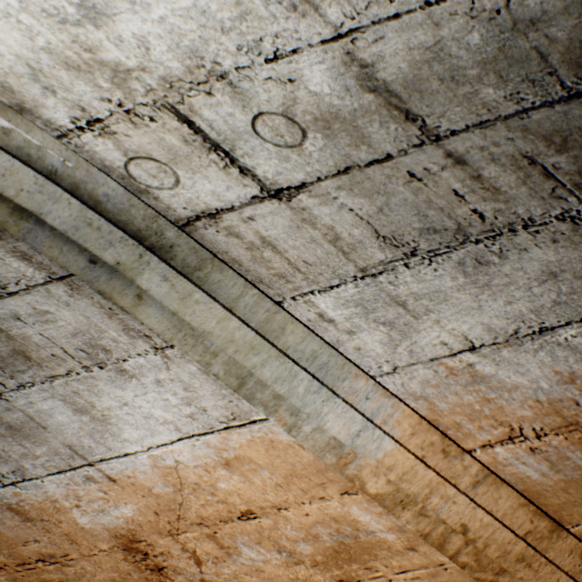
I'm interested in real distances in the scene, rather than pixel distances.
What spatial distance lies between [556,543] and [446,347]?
587mm

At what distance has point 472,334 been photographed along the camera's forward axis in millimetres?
772

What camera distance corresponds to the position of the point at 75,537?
897 mm

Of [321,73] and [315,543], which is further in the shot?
[315,543]

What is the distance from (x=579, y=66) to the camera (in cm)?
68

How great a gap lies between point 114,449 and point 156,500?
7.8 inches

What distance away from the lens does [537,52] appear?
2.19 ft

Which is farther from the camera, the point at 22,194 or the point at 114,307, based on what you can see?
the point at 114,307

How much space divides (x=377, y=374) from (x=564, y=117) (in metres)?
0.78

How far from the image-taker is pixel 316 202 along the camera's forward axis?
0.76 metres

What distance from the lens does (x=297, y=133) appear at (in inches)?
28.1

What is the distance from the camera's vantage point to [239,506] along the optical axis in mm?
855

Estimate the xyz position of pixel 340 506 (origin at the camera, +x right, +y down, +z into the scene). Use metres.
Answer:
(0.14, 0.62, 0.84)

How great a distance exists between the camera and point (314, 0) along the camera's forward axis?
60 cm

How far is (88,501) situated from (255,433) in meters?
0.57

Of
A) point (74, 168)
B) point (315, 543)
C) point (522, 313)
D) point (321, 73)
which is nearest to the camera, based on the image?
point (321, 73)

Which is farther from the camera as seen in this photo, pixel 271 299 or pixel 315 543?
pixel 315 543

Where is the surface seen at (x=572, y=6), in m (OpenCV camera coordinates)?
(0.62, -0.62, 0.64)

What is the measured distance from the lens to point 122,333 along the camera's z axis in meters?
0.83

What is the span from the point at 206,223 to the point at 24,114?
46cm

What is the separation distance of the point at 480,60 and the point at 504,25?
0.07 metres

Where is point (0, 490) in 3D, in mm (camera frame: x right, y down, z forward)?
(-898, 617, 900)

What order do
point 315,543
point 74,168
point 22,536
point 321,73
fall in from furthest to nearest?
point 22,536
point 315,543
point 74,168
point 321,73
